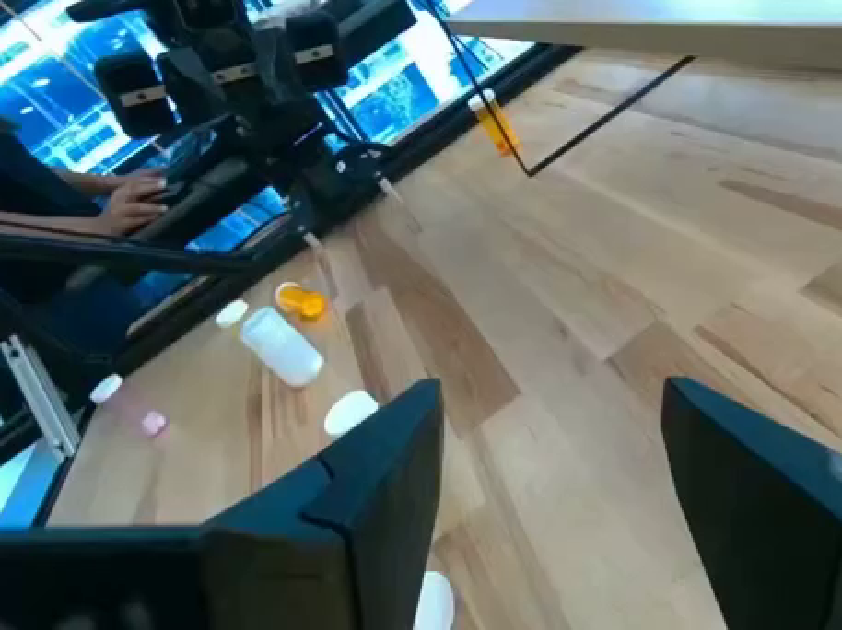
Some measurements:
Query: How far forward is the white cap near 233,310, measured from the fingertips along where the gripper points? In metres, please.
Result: 0.36 m.
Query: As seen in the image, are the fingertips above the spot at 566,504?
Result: Yes.
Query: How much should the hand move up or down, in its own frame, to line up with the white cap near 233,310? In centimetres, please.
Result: 13 cm down.
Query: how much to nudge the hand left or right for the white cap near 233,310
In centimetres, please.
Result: 24 cm left.
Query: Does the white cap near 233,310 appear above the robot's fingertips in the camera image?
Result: Yes.
